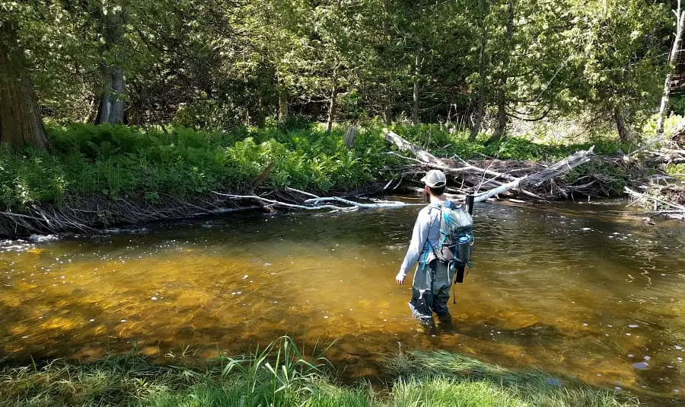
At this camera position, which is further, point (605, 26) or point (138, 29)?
point (605, 26)

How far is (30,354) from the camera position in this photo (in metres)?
4.51

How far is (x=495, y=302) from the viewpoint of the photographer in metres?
6.10

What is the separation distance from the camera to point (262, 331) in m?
5.18

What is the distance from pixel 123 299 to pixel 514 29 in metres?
16.2

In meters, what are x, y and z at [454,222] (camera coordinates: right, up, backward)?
(1.17, -0.20, -4.88)

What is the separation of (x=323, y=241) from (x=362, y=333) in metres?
4.13

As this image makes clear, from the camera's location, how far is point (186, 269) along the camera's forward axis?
24.2ft

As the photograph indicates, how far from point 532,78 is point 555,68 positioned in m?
0.83

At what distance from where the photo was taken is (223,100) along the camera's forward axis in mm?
21688

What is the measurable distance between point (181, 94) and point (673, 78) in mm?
27886

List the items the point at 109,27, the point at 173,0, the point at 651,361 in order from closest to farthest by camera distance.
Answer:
1. the point at 651,361
2. the point at 109,27
3. the point at 173,0

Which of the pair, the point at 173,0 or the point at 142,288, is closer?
the point at 142,288

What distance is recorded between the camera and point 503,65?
55.3 ft

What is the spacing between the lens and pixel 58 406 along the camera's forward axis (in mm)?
3285

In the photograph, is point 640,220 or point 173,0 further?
point 173,0

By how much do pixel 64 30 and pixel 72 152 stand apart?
10.6 feet

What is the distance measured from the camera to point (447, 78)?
20.9 m

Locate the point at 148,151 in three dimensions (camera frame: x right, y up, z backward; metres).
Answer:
(-4.75, 1.28, -11.44)

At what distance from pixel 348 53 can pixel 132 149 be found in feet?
31.7

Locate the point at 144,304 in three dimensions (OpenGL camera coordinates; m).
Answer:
(-2.50, -1.27, -5.87)

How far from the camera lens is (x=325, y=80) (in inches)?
774

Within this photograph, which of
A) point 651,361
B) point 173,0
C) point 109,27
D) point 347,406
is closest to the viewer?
point 347,406
